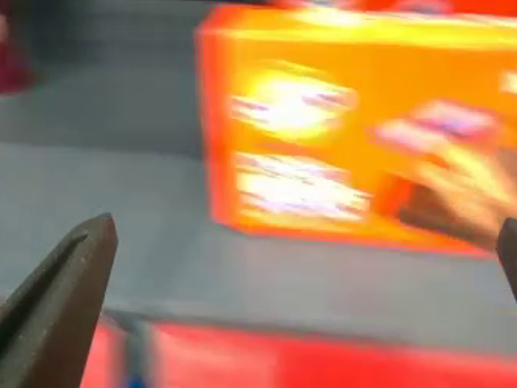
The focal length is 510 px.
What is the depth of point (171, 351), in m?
0.23
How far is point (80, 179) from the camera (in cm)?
31.4
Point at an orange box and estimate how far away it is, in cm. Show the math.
Position in the image: (405, 130)
Edge pixels: (442, 250), (453, 17)
Apparent size = √((453 - 442)² + (250 - 17)²) = 233 px
Physical size ≈ 10.9 cm
Distance from the camera = focal length × physical size / apparent size = 510 × 10.9 / 233 = 23.9 cm
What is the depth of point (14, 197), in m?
0.30
